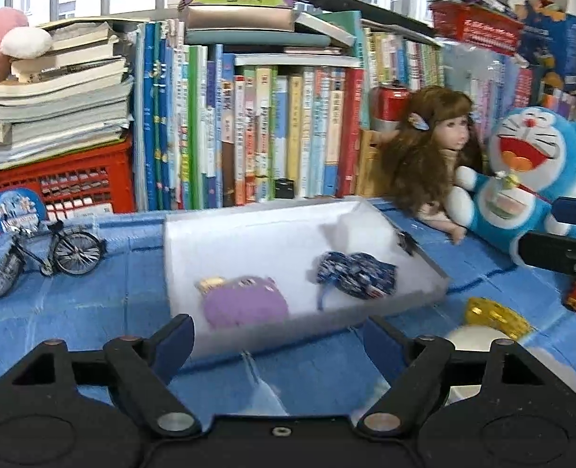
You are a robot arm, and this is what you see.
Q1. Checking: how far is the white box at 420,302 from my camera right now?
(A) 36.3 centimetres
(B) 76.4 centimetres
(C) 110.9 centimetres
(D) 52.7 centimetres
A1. (A)

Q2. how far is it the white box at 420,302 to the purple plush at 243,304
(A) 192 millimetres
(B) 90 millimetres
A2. (A)

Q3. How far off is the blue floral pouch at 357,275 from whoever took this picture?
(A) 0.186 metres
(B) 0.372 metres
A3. (B)

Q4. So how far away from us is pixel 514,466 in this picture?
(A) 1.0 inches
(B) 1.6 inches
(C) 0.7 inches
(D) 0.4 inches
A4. (B)

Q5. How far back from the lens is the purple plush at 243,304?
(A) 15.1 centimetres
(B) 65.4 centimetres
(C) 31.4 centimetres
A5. (C)

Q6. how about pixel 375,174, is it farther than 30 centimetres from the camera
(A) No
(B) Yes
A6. (B)

